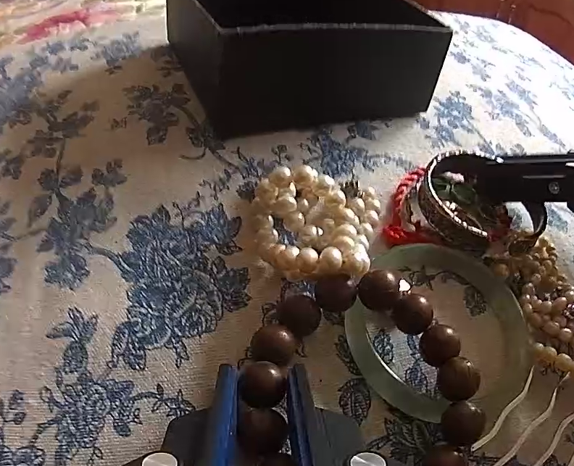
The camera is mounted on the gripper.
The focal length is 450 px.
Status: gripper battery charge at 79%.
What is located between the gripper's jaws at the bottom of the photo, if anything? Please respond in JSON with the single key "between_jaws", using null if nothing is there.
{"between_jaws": "string of brown beads"}

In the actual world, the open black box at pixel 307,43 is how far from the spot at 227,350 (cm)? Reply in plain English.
The real-world distance between the open black box at pixel 307,43 and the spot at 227,350 is approximately 13.4 cm.

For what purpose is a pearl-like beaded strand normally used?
It is normally worn as jewellery.

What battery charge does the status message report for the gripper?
The status message reports a gripper battery charge of 79%.

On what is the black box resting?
On the floral-patterned cloth

